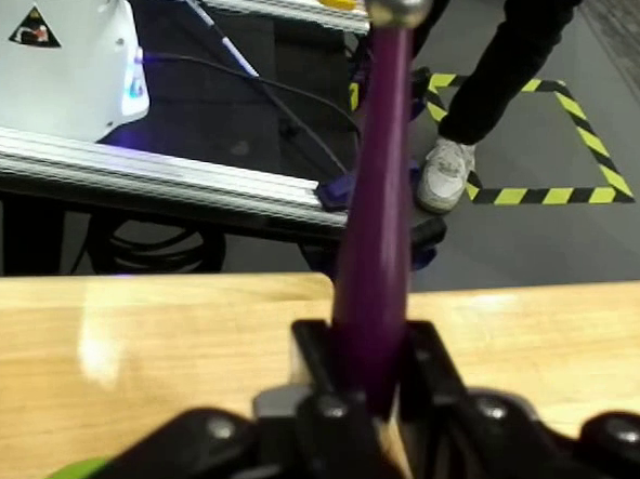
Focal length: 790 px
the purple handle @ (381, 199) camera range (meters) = 0.16
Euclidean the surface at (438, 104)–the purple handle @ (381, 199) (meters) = 2.04
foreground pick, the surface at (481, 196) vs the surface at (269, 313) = surface at (269, 313)
